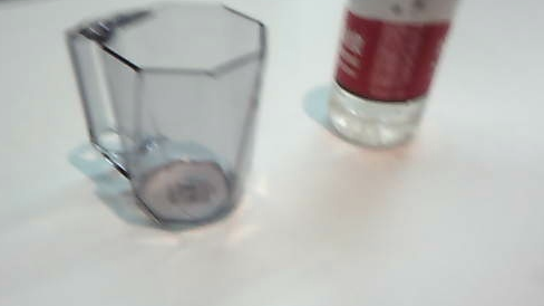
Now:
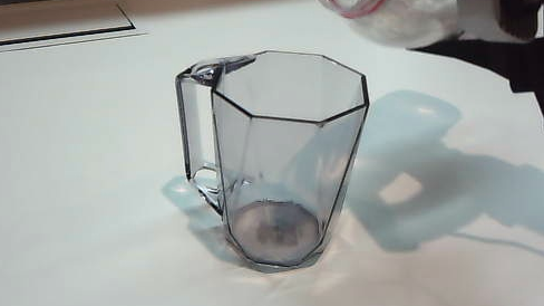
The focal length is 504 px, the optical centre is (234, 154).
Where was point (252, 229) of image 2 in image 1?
[161, 189]
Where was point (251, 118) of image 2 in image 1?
[140, 73]
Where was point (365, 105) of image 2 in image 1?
[260, 52]
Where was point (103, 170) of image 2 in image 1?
[8, 141]
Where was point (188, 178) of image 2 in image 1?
[93, 143]
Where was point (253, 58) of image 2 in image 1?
[146, 10]
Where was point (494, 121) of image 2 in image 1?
hidden
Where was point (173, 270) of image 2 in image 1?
[82, 237]
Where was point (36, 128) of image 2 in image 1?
out of view
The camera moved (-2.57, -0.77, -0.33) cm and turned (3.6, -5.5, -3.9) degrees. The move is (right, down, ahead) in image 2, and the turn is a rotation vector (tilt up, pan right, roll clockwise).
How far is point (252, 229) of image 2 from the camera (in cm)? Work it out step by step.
Match in image 1: (161, 189)
Lens distortion: small
Without the rotation = (161, 189) rotated by (-3.6, 5.5, 3.9) degrees = (206, 217)
Parallax in x = 206 - 252 = -46 px
Pixels from centre = 206 - 234 = -28 px
Depth = (focal length × move right - pixels from centre × move ahead) / parallax = (504 × (-2.57) - (-28) × (-0.33)) / (-46) = (-1295.28 - 9.24) / (-46) = -1304.52 / (-46) = 28.4 cm
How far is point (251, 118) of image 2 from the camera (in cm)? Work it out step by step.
Match in image 1: (140, 73)
Lens distortion: small
Without the rotation = (140, 73) rotated by (-3.6, 5.5, 3.9) degrees = (194, 102)
Parallax in x = 194 - 251 = -57 px
Pixels from centre = 194 - 234 = -40 px
Depth = (focal length × move right - pixels from centre × move ahead) / parallax = (504 × (-2.57) - (-40) × (-0.33)) / (-57) = (-1295.28 - 13.2) / (-57) = -1308.48 / (-57) = 23.0 cm
